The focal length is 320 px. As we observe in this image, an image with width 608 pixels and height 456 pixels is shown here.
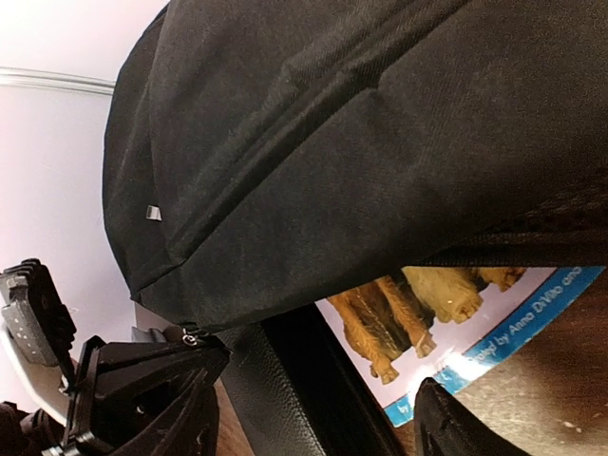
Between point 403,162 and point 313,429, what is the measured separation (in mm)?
125

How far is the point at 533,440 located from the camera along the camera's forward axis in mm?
86

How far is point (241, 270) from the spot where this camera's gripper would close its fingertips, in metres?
0.052

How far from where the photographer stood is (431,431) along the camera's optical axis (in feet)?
0.237

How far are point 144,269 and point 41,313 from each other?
0.080 metres

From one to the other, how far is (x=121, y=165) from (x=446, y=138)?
0.249 m

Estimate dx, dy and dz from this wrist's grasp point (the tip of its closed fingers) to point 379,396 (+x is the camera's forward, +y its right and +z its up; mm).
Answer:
(46, 32, -28)

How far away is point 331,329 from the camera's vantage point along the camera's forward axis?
0.166m

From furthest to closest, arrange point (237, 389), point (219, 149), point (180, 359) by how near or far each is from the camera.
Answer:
point (237, 389) → point (180, 359) → point (219, 149)

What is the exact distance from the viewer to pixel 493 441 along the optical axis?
0.053 meters

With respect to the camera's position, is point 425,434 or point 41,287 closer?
point 425,434

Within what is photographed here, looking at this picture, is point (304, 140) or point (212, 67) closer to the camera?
point (304, 140)

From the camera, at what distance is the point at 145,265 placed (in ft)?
0.630

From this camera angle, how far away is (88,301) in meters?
0.539

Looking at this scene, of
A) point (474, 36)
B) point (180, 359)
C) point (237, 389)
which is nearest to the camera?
point (474, 36)

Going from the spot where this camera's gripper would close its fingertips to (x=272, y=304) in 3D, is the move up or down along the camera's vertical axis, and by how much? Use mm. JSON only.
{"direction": "up", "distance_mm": 28}

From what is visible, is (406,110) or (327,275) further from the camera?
(327,275)

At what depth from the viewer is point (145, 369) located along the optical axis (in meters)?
0.151

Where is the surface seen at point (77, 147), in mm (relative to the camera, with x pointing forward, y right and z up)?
(577, -517, 175)

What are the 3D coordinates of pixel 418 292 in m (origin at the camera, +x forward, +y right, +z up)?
(0.127, 0.045, -0.027)

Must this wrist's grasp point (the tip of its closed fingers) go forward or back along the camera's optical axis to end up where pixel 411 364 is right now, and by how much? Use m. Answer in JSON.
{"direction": "forward", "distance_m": 0.036}

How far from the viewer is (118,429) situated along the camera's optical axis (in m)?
0.131

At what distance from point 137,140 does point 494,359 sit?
254 mm

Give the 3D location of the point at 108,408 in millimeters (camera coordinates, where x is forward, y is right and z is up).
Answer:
(130, -107, -97)

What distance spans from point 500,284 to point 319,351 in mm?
97

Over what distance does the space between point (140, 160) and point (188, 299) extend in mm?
118

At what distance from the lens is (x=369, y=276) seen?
0.275 feet
